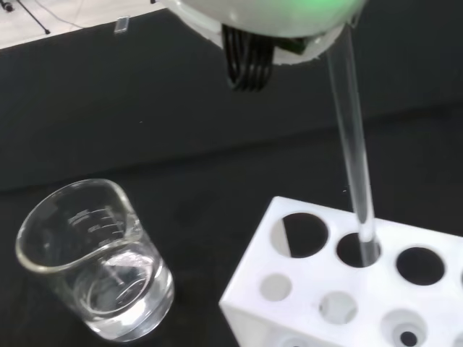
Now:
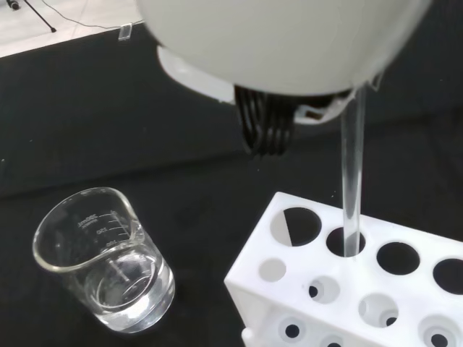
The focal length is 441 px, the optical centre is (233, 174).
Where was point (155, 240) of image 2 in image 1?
[153, 239]
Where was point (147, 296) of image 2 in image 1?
[143, 301]
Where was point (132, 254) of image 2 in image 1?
[126, 254]
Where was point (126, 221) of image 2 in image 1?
[122, 217]
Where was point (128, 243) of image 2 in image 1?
[123, 240]
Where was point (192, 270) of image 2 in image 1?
[193, 273]
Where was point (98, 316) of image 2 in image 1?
[89, 323]
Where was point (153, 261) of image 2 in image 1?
[149, 262]
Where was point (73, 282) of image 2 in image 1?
[61, 284]
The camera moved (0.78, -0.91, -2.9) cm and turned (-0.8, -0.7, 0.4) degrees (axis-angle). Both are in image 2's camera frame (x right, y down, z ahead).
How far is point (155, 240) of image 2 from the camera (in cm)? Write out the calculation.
Match in image 1: (153, 239)
Lens distortion: small
Without the rotation = (153, 239) rotated by (0.8, 0.7, -0.4) degrees = (159, 233)
Disparity in y = 233 - 240 = -7 px, too small to triangulate
Depth ≈ 40.1 cm
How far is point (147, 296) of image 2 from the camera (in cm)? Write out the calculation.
Match in image 1: (143, 301)
Lens distortion: small
Without the rotation = (143, 301) rotated by (0.8, 0.7, -0.4) degrees = (150, 295)
Disparity in x = 150 - 147 = 3 px, too small to triangulate
Depth ≈ 32.8 cm
